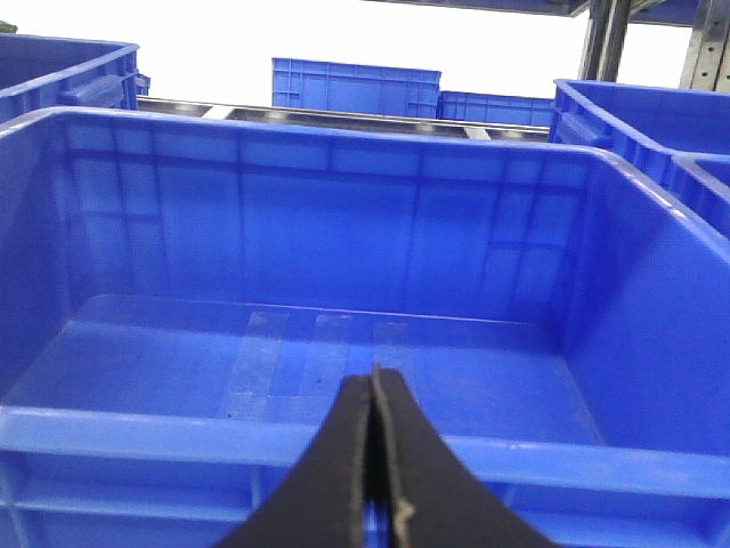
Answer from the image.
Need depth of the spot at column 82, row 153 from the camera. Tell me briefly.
The spot at column 82, row 153 lies at roughly 0.418 m from the camera.
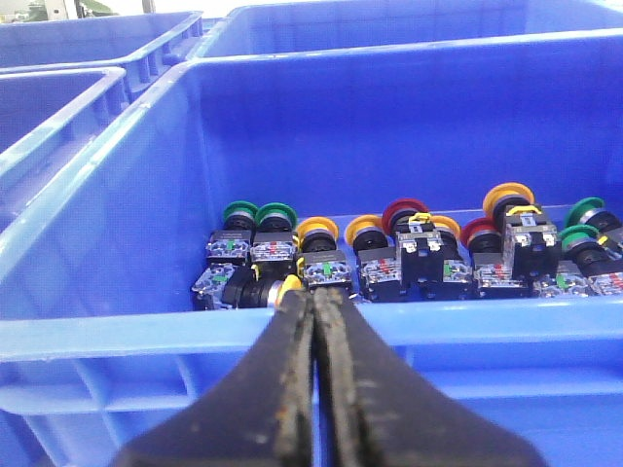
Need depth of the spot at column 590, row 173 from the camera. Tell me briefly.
The spot at column 590, row 173 lies at roughly 0.439 m from the camera.
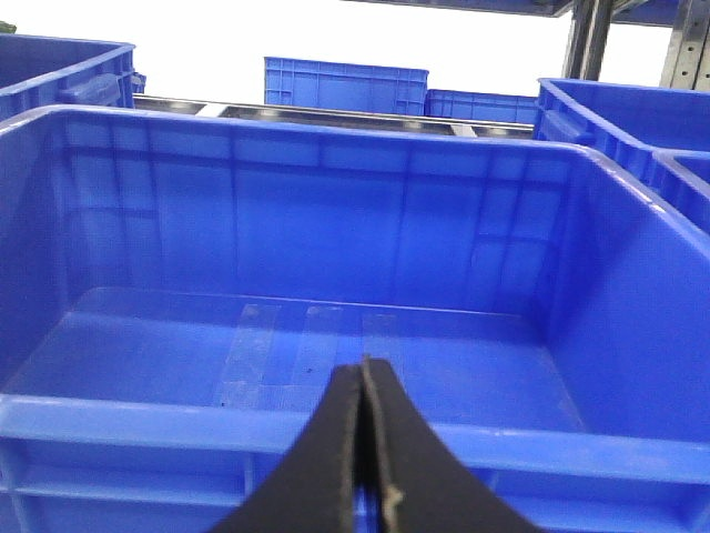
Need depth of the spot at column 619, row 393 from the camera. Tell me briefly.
The spot at column 619, row 393 lies at roughly 0.335 m from the camera.
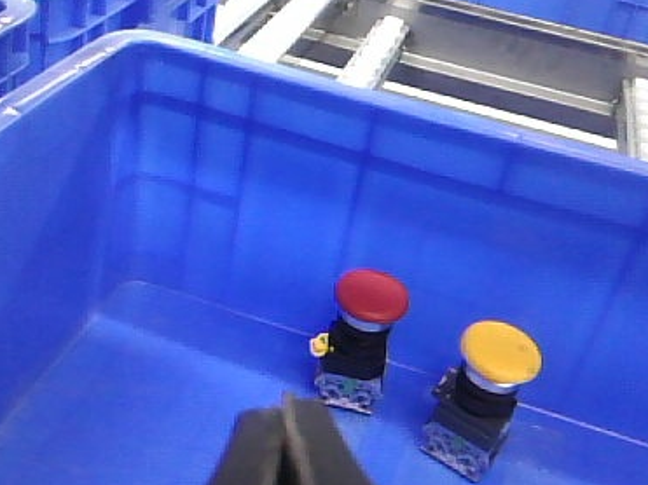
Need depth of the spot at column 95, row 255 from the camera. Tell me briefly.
The spot at column 95, row 255 lies at roughly 0.465 m from the camera.
